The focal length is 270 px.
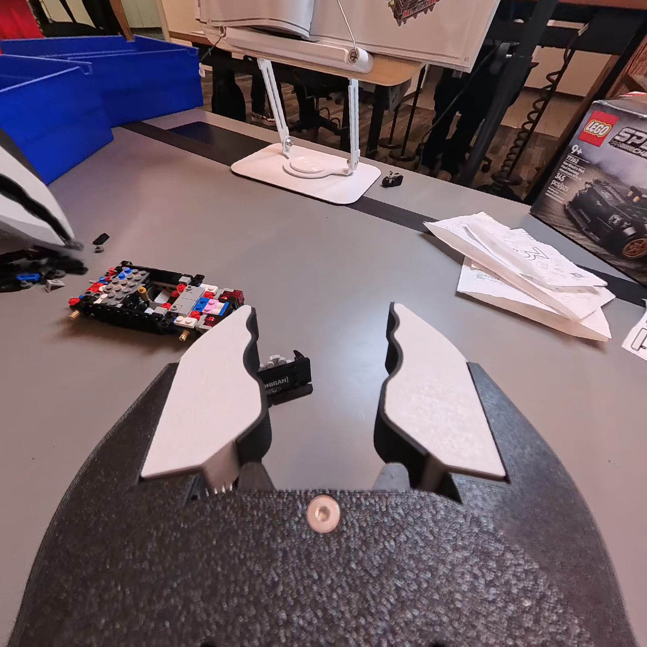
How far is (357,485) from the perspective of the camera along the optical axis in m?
0.172

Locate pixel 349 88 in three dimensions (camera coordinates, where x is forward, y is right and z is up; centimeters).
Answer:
(34.4, 3.3, 29.7)

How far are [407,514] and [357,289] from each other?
0.251 meters

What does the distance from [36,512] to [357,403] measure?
200 mm

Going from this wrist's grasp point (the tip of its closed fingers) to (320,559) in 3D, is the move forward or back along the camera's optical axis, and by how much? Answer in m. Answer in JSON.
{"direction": "back", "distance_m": 0.100}

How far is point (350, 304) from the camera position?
274 mm

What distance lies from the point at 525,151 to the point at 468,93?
1581 mm

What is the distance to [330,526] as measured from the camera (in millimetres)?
51

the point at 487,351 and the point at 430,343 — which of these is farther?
the point at 487,351

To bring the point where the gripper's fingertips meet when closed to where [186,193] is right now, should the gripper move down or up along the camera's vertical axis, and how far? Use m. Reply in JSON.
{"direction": "up", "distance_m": 0.181}

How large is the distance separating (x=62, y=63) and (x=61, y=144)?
143 millimetres

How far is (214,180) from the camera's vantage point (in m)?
0.426

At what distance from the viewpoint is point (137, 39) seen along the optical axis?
2.139 feet

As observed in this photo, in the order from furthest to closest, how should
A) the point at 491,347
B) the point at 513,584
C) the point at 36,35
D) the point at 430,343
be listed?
1. the point at 36,35
2. the point at 491,347
3. the point at 430,343
4. the point at 513,584

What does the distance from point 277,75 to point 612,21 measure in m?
1.474

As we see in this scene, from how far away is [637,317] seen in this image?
0.291 m

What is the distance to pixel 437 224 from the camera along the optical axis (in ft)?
1.193

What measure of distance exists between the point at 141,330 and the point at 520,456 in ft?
0.864

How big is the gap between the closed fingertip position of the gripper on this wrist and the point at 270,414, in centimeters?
9.9

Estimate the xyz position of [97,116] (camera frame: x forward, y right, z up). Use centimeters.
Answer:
(45.1, -37.6, 34.5)

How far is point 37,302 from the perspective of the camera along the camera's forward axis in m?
0.248

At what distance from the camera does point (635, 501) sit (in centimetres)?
17.7

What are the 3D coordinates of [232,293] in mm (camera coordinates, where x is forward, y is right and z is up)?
(246, -83, 27)

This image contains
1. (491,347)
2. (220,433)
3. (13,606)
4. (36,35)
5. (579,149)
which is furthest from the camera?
(36,35)

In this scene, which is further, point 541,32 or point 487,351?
point 541,32

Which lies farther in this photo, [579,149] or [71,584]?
[579,149]

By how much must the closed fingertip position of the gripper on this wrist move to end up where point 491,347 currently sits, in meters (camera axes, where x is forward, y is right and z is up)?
(0.106, 0.155, -0.031)
